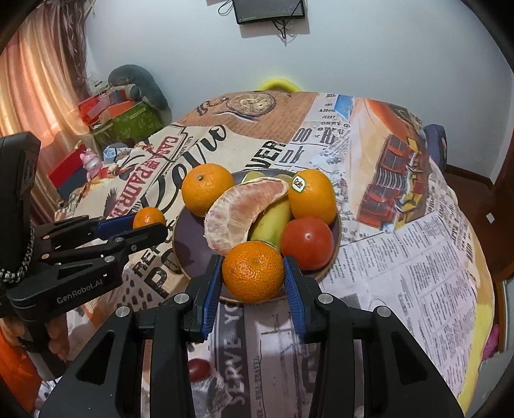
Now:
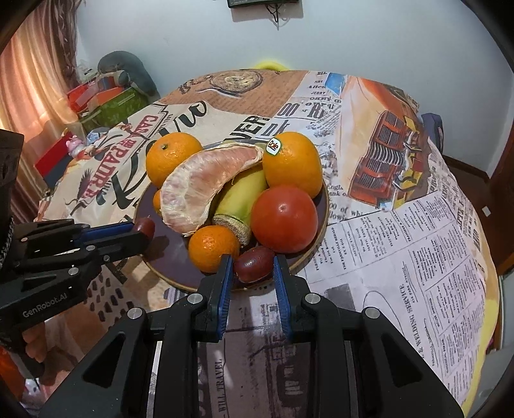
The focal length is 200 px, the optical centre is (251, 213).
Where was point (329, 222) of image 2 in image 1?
[341, 244]
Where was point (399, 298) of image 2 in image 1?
[397, 304]
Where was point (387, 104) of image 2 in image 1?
[392, 128]
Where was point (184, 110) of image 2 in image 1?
[204, 133]
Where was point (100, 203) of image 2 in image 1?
hidden
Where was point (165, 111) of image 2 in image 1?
[185, 133]
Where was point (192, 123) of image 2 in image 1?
[213, 147]
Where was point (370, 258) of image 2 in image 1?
[374, 273]
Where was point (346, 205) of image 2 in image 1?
[355, 229]
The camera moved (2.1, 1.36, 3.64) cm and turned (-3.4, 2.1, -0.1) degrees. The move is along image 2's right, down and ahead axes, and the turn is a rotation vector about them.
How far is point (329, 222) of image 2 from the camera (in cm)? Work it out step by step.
Same point in image 1: (341, 244)
Lens distortion: too large to triangulate
Depth ≈ 17.2 cm
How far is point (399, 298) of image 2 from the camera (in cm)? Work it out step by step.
Same point in image 1: (397, 304)
Lens distortion: too large to triangulate
Depth ≈ 11.7 cm
